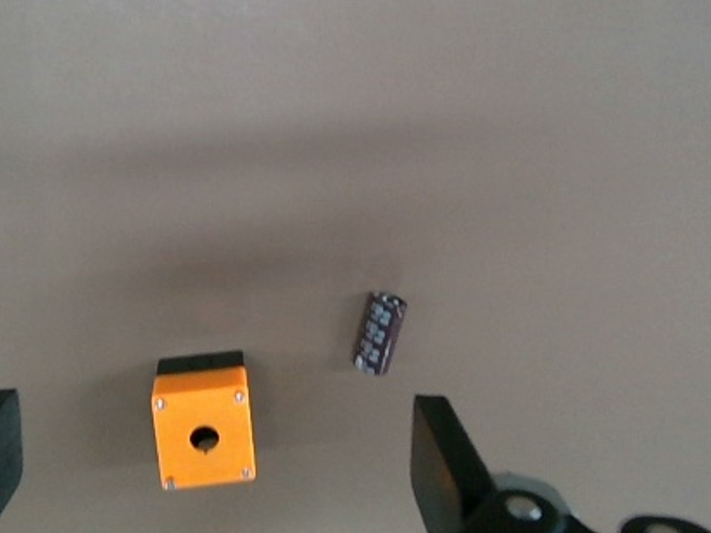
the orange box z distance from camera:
49.4 cm
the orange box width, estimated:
7.2 cm
